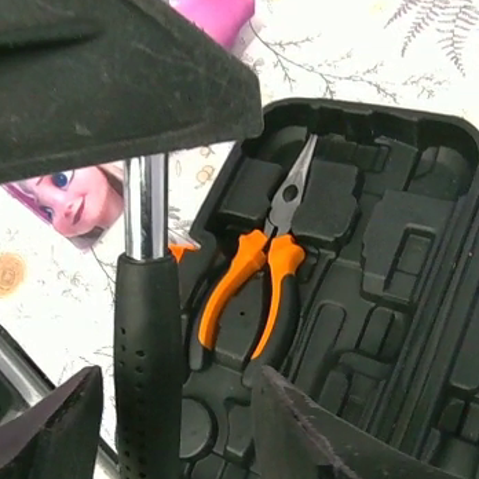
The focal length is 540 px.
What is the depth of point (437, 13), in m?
0.349
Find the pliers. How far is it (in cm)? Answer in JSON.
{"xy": [273, 245], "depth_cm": 32.0}
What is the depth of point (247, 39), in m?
0.402
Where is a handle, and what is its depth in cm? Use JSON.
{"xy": [147, 289], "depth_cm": 12.5}
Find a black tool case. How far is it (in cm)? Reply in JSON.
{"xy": [456, 333], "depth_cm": 26.6}
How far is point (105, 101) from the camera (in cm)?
10.3
